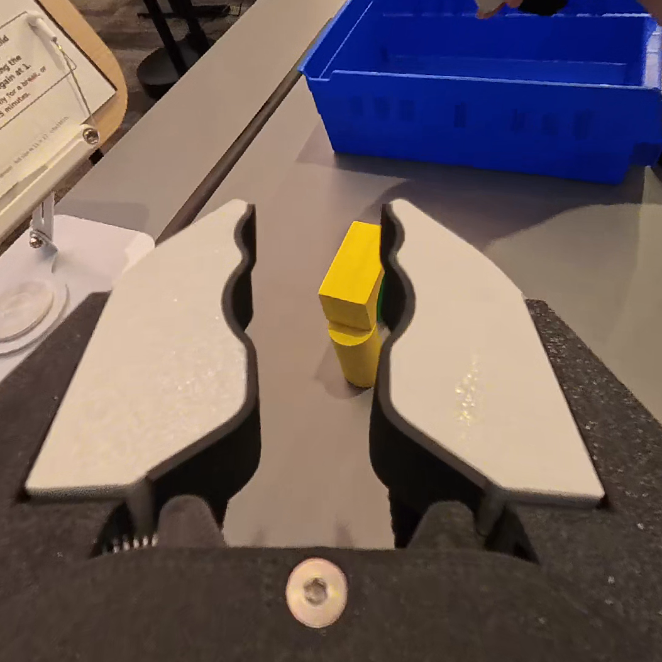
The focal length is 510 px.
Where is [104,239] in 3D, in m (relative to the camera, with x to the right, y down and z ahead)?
(-0.225, -0.099, 0.487)

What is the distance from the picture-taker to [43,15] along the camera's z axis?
324mm

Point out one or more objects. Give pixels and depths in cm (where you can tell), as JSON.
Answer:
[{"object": "green pillar", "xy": [380, 293]}, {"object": "yellow arch block", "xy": [350, 271], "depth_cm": 30.2}, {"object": "yellow pillar", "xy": [356, 356], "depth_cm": 32.4}, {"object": "blue box", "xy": [490, 104], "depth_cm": 37.8}, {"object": "grey mat", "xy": [294, 451], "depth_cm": 35.0}]

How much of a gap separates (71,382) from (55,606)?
0.03 m

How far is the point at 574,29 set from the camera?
0.47 m

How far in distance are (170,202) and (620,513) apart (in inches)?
20.06

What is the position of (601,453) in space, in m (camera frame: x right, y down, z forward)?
(0.036, 0.014, 0.072)

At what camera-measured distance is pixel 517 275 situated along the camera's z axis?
387mm

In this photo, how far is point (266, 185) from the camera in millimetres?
492

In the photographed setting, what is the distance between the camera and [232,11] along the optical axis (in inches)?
89.84

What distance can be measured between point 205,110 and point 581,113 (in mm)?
431

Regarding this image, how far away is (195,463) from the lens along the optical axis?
0.231 feet

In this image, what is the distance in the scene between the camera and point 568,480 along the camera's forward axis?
0.07 m

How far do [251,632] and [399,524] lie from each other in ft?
0.92

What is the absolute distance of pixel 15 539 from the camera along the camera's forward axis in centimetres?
6.2
